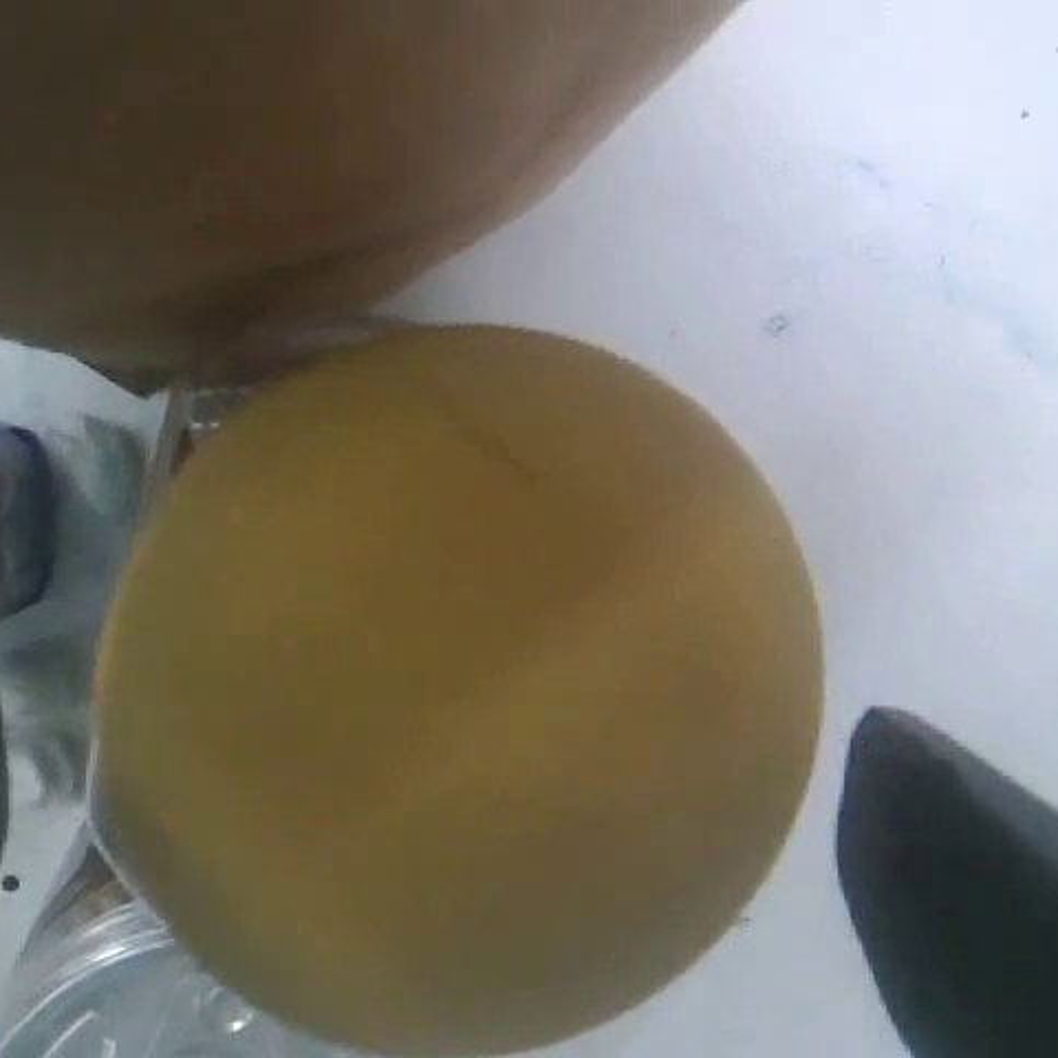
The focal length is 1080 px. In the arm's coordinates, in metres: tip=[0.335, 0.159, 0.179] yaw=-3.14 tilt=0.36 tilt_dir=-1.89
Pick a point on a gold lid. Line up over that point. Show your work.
Gold lid: at (461, 574)
Where the gripper would land: (420, 748)
Gap right in the picture ≈ 0.005 m
Gap up in the picture ≈ 0.021 m
Picture right, in the arm's axes = (cos(yaw), sin(yaw)) = (cos(-3.14), sin(-3.14)) = (-1.000, -0.002)
Picture up, in the arm's axes = (-sin(yaw), cos(yaw)) = (0.002, -1.000)
Move = gap right × picture right + gap up × picture up = 0.005 × (-1.000, -0.002) + 0.021 × (0.002, -1.000) = (-0.005, -0.021) m
Target = tip + move = (0.335, 0.159) + (-0.005, -0.021) = (0.330, 0.138) m
Distance to move = √((-0.005)² + (-0.021)²) = 0.022 m
Lined up to begin with (within 0.02 m)? 0.022 ≥ 0.02, so no
